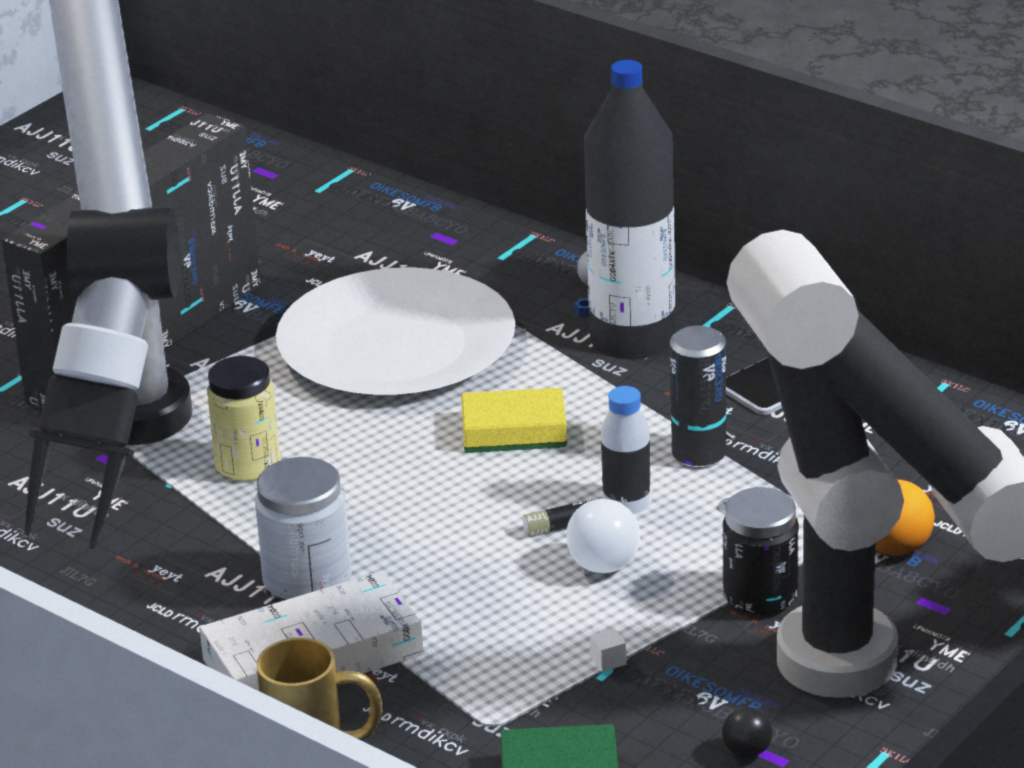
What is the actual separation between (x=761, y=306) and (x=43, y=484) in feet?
2.845

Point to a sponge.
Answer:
(514,420)

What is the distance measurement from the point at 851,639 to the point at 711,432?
350mm

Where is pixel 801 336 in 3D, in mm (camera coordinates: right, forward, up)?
(233, 2582, 38)

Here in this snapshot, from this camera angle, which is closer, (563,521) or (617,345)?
(563,521)

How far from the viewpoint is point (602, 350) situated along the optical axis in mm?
3278

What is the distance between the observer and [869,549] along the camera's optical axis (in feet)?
9.006

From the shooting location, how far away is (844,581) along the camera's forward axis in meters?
2.749

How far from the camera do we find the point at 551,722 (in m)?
2.783

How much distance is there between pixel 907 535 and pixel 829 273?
1.406ft

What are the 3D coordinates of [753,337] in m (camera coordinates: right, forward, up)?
(0.248, 3.293, 0.048)

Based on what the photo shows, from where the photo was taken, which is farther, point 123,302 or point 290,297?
point 290,297

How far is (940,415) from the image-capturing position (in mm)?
2652

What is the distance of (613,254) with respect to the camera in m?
3.204

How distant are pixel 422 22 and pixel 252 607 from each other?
0.853 metres

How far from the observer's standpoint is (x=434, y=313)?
131.67 inches

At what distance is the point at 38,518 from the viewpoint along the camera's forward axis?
3.072m

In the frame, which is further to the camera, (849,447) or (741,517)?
(741,517)

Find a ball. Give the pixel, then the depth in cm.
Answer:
(603, 536), 291.5 cm
